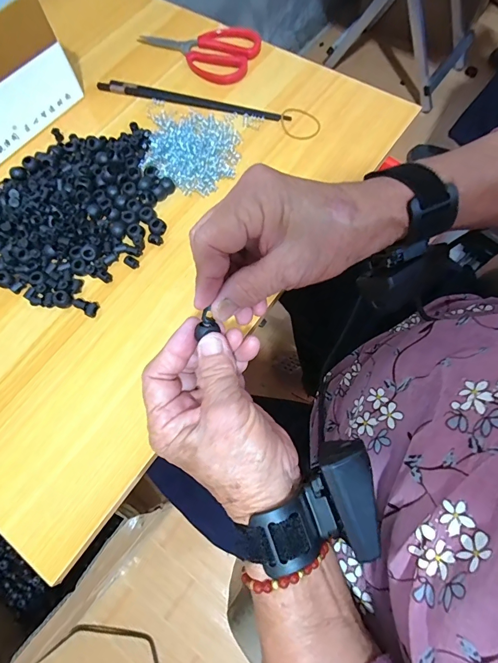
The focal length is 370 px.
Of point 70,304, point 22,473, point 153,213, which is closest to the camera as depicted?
point 22,473

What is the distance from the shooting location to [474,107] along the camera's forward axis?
2.685 ft

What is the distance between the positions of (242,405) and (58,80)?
46.0 centimetres

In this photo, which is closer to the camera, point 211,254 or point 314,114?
point 211,254

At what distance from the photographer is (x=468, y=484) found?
0.204 meters

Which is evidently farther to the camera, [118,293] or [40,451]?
[118,293]

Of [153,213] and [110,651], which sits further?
[110,651]

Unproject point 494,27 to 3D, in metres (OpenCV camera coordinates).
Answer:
(0.887, -1.101, 1.323)

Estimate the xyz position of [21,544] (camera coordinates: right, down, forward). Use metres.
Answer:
(-0.176, 0.165, 0.282)

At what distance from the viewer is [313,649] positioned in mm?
199

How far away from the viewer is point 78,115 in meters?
0.461

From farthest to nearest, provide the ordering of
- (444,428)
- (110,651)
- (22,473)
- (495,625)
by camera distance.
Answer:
(110,651) > (22,473) > (444,428) > (495,625)

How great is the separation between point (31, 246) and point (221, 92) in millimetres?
294

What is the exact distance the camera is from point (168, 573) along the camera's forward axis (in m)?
0.719

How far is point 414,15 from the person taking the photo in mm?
1001

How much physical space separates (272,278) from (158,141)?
288 mm

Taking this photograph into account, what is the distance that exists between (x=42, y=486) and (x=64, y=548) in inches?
2.01

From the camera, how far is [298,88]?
0.454m

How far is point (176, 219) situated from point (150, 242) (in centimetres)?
3.8

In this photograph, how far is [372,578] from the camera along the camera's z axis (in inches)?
10.13

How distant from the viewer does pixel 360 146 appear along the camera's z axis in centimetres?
42.8

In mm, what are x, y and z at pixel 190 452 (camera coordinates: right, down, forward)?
(-36, 73, 221)

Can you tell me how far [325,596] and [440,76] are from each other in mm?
1501
